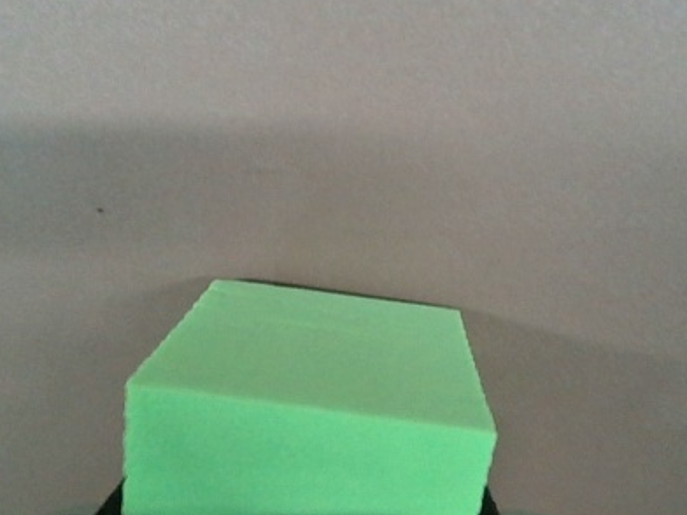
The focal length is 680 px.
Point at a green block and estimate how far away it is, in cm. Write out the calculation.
Pixel: (311, 433)
Opposite edges: (125, 464), (489, 464)
Span in pixels = 489 - 125 = 364 px
Physical span: about 5.9 cm
Distance from the camera = focal length * physical span / span in pixels = 680 * 5.9 / 364 = 11.0 cm
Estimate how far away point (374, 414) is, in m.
0.108
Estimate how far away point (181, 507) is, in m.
0.111
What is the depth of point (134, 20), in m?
0.155
